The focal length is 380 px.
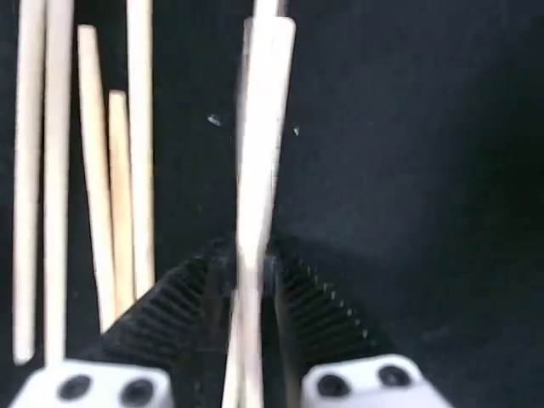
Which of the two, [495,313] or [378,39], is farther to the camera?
[495,313]

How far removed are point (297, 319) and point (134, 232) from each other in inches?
2.35

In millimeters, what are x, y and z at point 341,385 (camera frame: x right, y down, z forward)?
(15, 37, 76)

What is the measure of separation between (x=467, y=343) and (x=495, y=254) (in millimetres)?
34

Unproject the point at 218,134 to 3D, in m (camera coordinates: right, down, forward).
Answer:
(-0.014, -0.019, 0.113)

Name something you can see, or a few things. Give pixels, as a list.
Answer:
- held chopstick (263, 102)

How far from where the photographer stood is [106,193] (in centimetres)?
11.8

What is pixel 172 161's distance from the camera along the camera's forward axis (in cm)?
11.5

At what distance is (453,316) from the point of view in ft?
0.424

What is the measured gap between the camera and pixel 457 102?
10.7cm

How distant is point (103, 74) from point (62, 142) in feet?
0.076

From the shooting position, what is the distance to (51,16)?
0.101 meters

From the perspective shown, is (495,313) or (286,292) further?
(495,313)

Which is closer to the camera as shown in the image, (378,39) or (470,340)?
(378,39)

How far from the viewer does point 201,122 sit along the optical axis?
112 mm

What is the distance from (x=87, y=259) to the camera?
125 millimetres

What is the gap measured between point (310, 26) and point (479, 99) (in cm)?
5.1

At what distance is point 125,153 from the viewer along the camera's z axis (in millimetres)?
114
